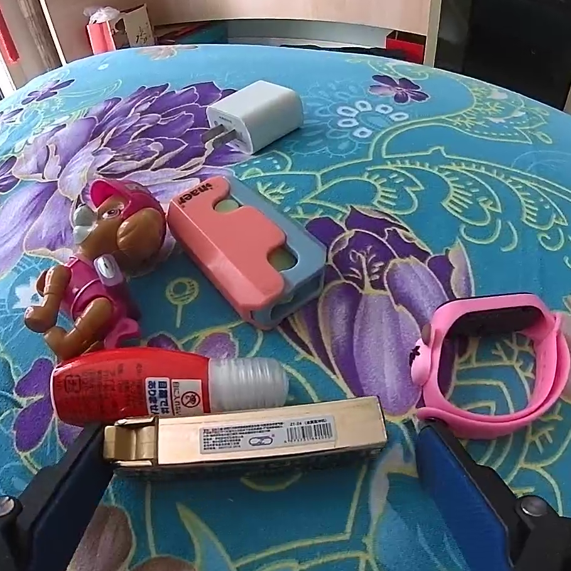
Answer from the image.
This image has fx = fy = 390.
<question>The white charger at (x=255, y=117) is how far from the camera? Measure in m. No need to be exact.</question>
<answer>0.19 meters</answer>
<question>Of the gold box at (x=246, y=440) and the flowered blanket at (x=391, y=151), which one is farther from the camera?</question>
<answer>the flowered blanket</answer>
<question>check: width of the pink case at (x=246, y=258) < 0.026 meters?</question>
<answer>no</answer>
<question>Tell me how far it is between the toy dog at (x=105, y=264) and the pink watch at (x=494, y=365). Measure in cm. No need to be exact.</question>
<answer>15 centimeters</answer>
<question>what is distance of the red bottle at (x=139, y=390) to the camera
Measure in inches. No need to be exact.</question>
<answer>4 inches</answer>
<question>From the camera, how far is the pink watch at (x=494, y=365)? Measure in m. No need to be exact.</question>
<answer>0.12 meters</answer>
